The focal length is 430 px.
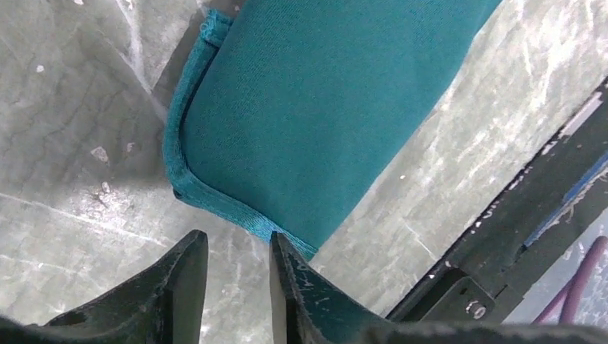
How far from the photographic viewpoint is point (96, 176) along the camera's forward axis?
144mm

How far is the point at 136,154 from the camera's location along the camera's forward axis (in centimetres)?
14.8

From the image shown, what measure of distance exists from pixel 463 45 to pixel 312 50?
0.214 feet

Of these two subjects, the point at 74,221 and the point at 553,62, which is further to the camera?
the point at 553,62

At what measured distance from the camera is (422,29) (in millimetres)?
162

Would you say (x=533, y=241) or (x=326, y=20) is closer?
(x=326, y=20)

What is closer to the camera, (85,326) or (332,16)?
(85,326)

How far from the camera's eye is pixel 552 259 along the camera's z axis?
353mm

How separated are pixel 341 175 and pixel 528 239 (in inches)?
8.13

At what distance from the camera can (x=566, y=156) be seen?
29.6 cm

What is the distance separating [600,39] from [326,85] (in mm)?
191

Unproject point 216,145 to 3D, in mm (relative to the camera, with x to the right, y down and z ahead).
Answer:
(-30, -9, 144)

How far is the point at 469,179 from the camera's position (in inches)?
10.13

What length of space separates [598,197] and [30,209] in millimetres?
368

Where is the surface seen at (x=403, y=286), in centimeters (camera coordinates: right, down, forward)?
(6.1, 7.2, 27.6)

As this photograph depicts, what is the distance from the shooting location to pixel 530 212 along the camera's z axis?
306mm

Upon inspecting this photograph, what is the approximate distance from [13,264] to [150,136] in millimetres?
68

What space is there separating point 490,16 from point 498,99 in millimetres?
48

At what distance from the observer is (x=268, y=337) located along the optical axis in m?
0.23

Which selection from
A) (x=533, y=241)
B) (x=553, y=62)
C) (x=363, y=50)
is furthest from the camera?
(x=533, y=241)

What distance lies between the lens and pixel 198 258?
12.1 cm

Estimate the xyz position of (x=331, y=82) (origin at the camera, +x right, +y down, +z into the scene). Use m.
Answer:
(0.009, -0.031, 0.155)

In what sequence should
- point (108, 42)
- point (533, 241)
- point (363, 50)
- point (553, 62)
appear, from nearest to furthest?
point (108, 42) < point (363, 50) < point (553, 62) < point (533, 241)
